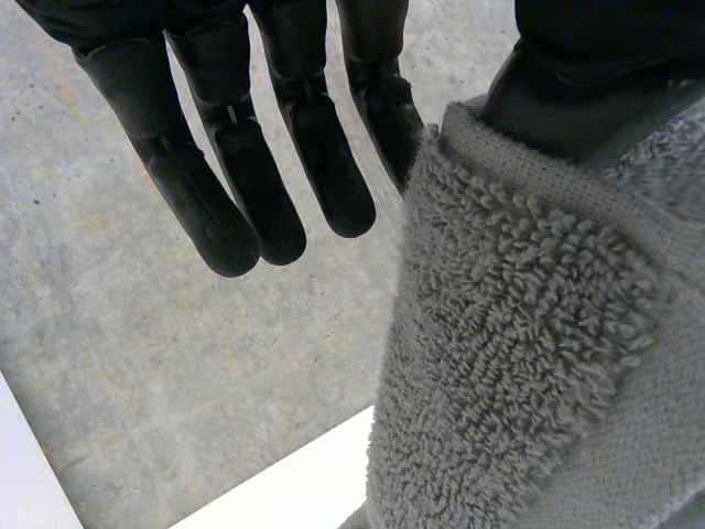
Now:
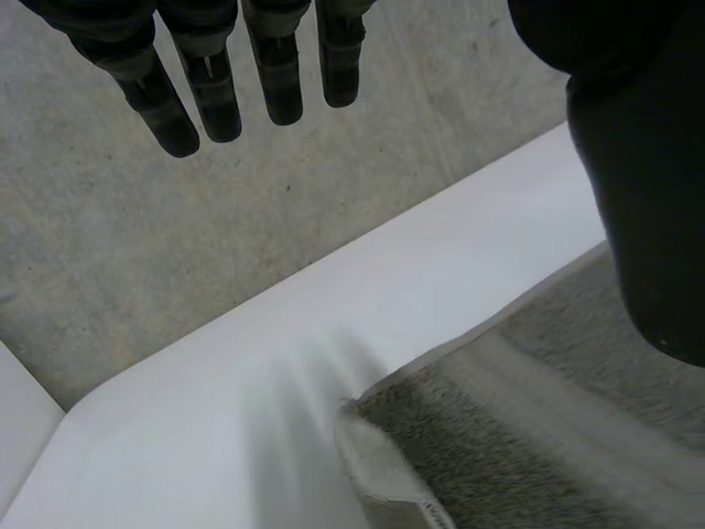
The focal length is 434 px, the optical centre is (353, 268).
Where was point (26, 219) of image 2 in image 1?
[106, 392]
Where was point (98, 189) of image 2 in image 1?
[163, 365]
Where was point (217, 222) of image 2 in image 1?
[255, 390]
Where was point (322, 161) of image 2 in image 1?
[344, 337]
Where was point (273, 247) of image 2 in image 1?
[302, 412]
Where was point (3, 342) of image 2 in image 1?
[68, 500]
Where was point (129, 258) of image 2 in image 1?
[180, 423]
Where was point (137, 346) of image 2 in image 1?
[178, 505]
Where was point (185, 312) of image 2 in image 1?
[222, 473]
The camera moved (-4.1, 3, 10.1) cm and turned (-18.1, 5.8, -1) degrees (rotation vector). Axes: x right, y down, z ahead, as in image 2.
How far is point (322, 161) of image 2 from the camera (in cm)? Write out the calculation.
Match in image 1: (344, 337)
Lens distortion: small
Without the rotation = (344, 337) rotated by (18.1, -5.8, 1) degrees = (299, 198)
Parallax in y = 198 - 161 = 37 px
Pixels from centre = 198 - 268 = -70 px
Depth = (focal length * move down - pixels from centre * move ahead) / parallax = (434 * 3 - (-70) * 10.1) / 37 = (1302 - (-707)) / 37 = 2009 / 37 = 54.3 cm
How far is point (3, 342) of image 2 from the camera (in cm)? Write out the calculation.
Match in image 1: (68, 500)
Lens distortion: small
Without the rotation = (68, 500) rotated by (18.1, -5.8, 1) degrees = (34, 350)
Parallax in x = 34 - 3 = 31 px
Pixels from centre = 34 - 353 = -319 px
Depth = (focal length * move right - pixels from centre * move ahead) / parallax = (434 * (-4.1) - (-319) * 10.1) / 31 = (-1779.4 - (-3221.9)) / 31 = 1442.5 / 31 = 46.5 cm
